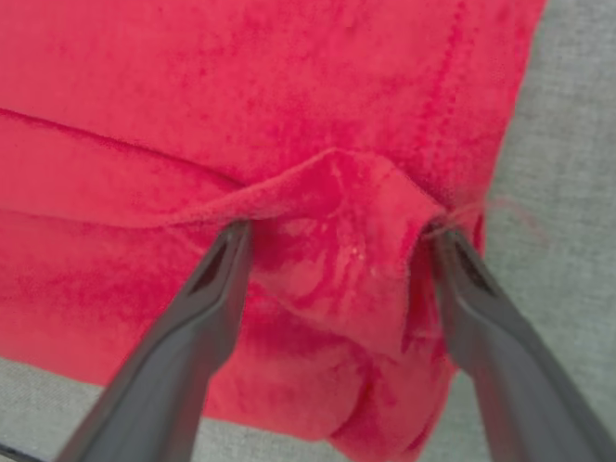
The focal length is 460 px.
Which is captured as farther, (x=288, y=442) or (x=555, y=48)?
(x=288, y=442)

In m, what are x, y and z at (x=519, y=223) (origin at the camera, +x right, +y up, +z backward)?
(0.053, 0.002, -0.111)

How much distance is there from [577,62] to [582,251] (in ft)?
0.154

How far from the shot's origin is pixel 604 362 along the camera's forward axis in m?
0.109

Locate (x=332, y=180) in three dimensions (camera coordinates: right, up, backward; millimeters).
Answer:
(6, 12, -103)

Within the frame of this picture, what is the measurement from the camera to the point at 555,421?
0.062 meters

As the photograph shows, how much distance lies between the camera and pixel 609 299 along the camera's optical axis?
0.354ft

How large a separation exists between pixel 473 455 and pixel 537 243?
0.192ft

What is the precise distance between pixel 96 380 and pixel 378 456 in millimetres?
86

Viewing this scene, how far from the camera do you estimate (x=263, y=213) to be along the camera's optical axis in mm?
108

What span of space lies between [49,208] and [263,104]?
66 millimetres

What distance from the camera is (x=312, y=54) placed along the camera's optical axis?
10.5 centimetres

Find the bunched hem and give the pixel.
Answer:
[356,203]

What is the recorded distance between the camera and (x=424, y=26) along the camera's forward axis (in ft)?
0.323

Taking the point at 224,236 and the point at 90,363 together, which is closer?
the point at 224,236

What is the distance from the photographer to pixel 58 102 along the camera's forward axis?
0.399 feet

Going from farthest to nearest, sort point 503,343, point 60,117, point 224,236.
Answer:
point 60,117
point 224,236
point 503,343

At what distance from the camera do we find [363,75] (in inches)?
4.07
